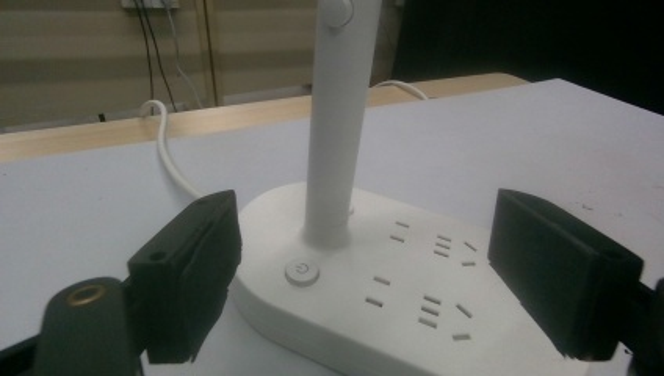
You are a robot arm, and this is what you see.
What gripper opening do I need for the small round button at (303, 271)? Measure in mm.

Roughly 15mm.

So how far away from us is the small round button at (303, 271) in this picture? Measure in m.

Roughly 0.159m.

